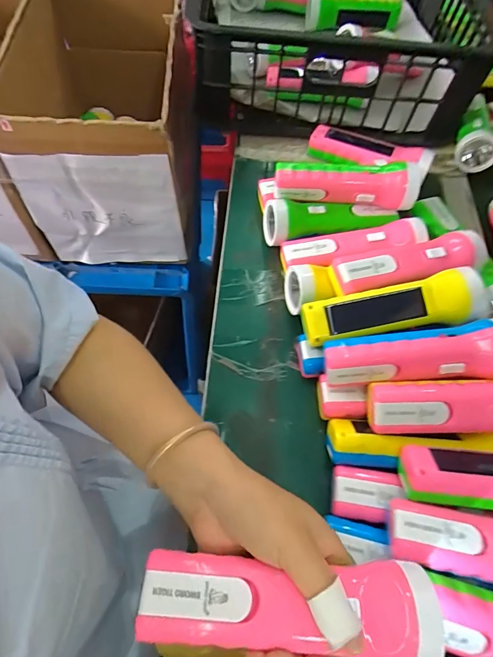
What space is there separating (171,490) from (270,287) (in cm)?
25.8

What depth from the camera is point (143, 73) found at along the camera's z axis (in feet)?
2.488

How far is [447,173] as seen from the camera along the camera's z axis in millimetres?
554

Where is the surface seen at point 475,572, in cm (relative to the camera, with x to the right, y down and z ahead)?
(15.8, 16.8, 26.6)

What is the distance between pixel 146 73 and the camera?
2.482ft

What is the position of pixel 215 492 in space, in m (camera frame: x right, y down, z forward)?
(-0.019, 0.103, 0.243)

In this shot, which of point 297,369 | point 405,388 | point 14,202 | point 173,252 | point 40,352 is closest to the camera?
point 40,352

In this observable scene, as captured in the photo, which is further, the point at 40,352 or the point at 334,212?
the point at 334,212

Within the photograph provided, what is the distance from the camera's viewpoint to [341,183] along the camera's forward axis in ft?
1.425

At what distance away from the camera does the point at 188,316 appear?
671 millimetres

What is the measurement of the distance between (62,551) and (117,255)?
488 mm

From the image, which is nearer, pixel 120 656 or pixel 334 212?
pixel 120 656

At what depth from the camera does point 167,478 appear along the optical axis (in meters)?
0.261

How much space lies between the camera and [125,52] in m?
0.687

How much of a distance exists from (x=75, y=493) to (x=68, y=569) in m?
0.044

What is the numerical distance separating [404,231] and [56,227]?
488mm

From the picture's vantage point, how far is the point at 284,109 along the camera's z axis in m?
0.544

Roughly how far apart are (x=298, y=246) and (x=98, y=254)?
0.361 m

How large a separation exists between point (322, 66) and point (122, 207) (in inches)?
14.14

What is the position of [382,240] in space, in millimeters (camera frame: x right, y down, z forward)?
(153, -99, 437)

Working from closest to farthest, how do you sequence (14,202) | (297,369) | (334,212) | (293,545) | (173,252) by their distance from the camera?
(293,545) < (297,369) < (334,212) < (14,202) < (173,252)

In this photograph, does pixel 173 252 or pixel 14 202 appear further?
pixel 173 252

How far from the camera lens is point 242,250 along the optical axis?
46.9cm
